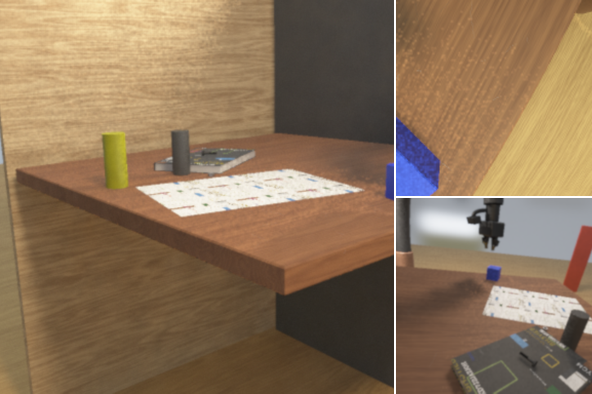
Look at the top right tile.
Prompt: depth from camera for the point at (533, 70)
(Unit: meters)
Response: 0.205 m.

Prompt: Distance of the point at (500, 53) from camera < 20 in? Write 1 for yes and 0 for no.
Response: 1

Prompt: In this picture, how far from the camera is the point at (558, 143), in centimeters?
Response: 89.1 cm.

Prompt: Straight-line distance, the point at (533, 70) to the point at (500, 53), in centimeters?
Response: 2.8 cm.

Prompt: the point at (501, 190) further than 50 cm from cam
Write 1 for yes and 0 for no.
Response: 1

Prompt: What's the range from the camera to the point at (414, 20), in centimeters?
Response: 18.5 cm.

